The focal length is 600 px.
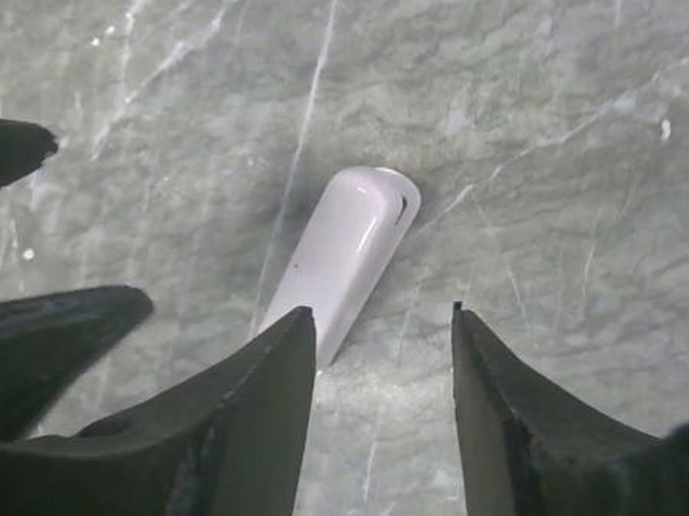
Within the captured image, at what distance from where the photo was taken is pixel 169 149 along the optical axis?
0.311 metres

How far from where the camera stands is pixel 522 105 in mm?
251

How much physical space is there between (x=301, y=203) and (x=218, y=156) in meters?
0.049

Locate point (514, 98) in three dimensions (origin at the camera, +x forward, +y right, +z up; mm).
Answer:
(252, 74, 69)

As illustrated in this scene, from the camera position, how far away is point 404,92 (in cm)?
26.8

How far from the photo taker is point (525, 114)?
25.1 centimetres

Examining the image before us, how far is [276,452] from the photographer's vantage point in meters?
0.105

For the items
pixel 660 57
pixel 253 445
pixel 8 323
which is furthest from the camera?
pixel 660 57

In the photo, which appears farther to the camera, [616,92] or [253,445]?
[616,92]

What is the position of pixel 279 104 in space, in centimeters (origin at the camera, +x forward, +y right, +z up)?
(28.9, -3.0, 7.3)

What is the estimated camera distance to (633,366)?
0.803ft

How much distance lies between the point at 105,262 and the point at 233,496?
27.4 centimetres

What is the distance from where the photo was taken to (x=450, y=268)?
268mm

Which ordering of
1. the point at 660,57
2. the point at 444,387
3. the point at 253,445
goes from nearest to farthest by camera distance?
the point at 253,445
the point at 660,57
the point at 444,387

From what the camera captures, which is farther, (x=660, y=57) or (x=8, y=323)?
(x=660, y=57)

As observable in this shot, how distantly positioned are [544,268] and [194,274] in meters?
0.173

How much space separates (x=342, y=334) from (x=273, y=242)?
0.214ft

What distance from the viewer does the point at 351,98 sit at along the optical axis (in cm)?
27.6

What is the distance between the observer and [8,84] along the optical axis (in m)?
0.341

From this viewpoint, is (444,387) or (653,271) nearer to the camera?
(653,271)

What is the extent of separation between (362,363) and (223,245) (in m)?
0.091

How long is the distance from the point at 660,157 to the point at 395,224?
11.3 cm

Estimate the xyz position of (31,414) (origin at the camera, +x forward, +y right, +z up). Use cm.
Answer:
(15.8, -7.8, -3.9)
